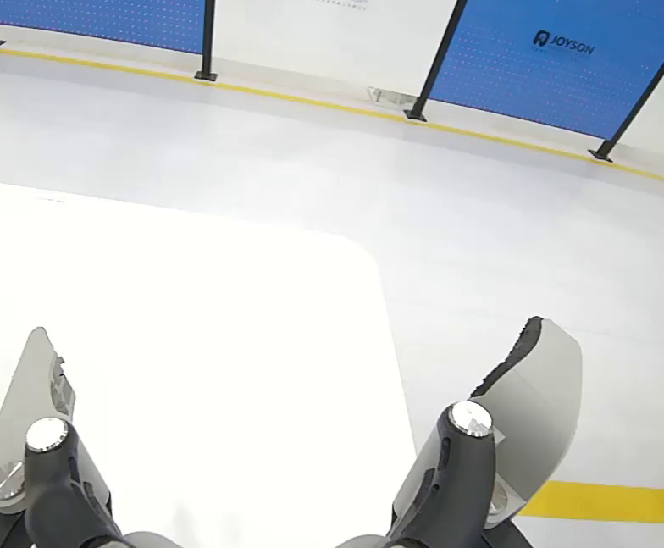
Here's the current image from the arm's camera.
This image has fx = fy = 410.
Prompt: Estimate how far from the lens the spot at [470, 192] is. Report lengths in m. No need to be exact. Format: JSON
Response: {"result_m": 2.21}

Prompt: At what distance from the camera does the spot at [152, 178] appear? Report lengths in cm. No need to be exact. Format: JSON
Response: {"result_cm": 162}

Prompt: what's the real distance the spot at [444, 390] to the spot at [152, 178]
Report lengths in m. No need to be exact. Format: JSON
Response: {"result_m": 1.36}

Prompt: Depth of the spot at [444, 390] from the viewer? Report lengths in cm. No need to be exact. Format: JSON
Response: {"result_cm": 126}

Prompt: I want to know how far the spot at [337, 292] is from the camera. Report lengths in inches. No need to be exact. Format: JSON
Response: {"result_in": 16}

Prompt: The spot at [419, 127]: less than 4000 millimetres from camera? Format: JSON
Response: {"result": true}

